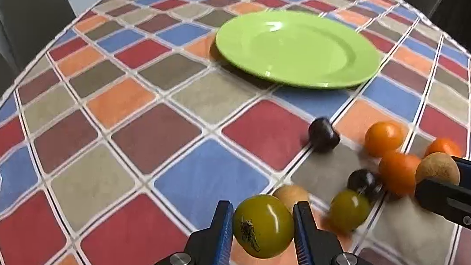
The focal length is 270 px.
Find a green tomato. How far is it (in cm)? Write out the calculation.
Position in the image: (263, 227)
Endpoints: (240, 245), (285, 207)
Apparent size = √((285 - 240)² + (245 - 207)²) = 59 px
Physical size ≈ 2.6 cm
Distance = focal length · physical size / apparent size = 270 · 2.6 / 59 = 11.9 cm
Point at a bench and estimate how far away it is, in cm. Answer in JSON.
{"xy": [194, 167], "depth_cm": 21.3}
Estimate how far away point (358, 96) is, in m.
0.30
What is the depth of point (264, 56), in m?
0.34
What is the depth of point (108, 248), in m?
0.16
